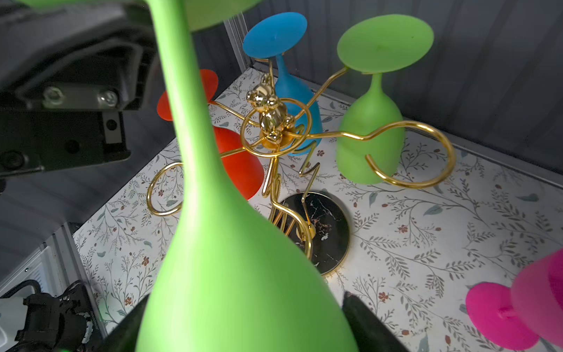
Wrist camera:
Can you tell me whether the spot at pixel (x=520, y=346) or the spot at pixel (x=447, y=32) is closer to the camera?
The spot at pixel (x=520, y=346) and the spot at pixel (x=447, y=32) differ in depth, and the closer of them is the spot at pixel (x=520, y=346).
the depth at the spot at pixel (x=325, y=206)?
The depth of the spot at pixel (x=325, y=206) is 46.4 cm.
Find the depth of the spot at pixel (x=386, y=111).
Seen from the camera, the spot at pixel (x=386, y=111) lies at a depth of 27.3 cm.
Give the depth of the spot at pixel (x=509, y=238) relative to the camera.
Judging by eye, the spot at pixel (x=509, y=238) is 40.6 cm from the camera.
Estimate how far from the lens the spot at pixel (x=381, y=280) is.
Judging by eye, the spot at pixel (x=381, y=280) is 40.4 cm from the camera.
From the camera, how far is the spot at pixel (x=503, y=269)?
The depth of the spot at pixel (x=503, y=269) is 38.7 cm.
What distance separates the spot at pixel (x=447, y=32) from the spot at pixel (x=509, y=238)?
As the crow flies, the spot at pixel (x=447, y=32) to the spot at pixel (x=509, y=238) is 31.6 cm.
